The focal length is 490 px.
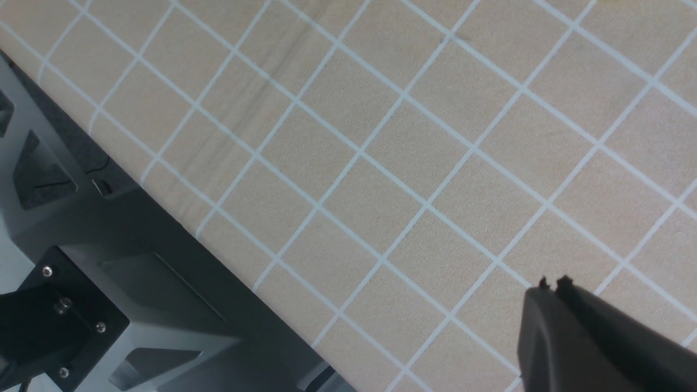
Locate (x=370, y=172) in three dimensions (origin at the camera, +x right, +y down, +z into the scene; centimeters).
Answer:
(0.6, -1.9, 28.2)

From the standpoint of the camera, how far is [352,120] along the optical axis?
0.929 feet

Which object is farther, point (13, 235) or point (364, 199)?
point (13, 235)

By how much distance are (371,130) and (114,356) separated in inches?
8.78

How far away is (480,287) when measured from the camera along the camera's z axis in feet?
0.893

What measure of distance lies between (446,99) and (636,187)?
0.107 meters

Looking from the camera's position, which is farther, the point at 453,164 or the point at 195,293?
the point at 195,293

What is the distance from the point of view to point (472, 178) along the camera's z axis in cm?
27.1

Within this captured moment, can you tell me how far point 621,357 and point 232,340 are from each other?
453mm

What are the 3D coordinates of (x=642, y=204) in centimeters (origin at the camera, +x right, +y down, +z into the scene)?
(14.5, 0.0, 25.4)

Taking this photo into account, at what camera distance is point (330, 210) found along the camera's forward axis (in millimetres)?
288

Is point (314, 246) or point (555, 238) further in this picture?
point (314, 246)

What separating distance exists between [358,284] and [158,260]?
318mm

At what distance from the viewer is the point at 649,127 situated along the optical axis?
0.828ft

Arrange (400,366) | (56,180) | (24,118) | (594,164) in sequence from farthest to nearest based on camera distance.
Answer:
(56,180)
(24,118)
(400,366)
(594,164)

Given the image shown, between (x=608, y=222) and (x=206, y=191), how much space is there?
0.748 ft

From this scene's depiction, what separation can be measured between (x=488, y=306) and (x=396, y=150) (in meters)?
0.100

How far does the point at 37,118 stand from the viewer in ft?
1.535

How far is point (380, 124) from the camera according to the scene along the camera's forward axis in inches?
11.02

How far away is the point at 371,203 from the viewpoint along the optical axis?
0.283 m

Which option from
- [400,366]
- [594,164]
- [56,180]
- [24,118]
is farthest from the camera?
[56,180]

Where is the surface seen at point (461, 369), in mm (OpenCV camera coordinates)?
(57, 92, 276)

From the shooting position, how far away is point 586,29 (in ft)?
0.842
